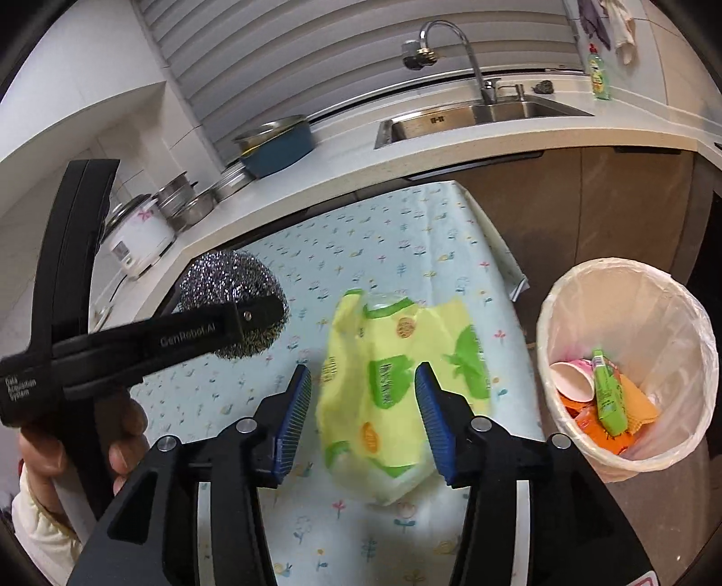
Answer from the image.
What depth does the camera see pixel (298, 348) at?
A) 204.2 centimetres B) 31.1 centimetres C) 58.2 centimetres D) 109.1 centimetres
B
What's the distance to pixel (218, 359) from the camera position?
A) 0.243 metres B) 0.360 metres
B
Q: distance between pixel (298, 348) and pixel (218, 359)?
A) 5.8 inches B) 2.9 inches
A
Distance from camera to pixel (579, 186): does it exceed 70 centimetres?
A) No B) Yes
A
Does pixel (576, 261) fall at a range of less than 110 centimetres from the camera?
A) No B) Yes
B
